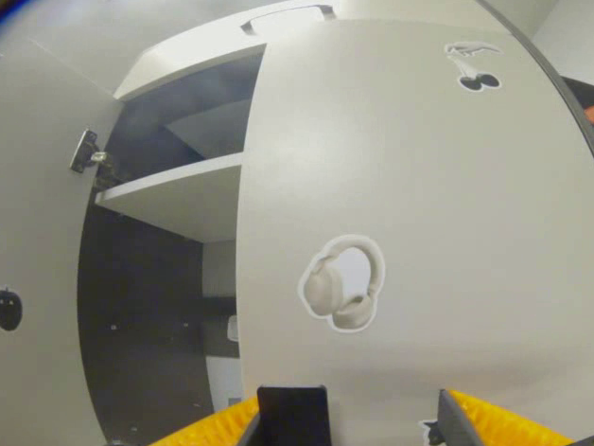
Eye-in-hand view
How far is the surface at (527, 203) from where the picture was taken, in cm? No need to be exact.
About 15 centimetres
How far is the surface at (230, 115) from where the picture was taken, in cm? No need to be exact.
About 42 centimetres
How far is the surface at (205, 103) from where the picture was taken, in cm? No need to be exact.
About 38 centimetres
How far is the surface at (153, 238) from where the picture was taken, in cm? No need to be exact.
About 41 centimetres
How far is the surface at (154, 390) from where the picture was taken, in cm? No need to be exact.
About 32 centimetres
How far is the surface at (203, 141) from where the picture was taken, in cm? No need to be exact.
About 48 centimetres
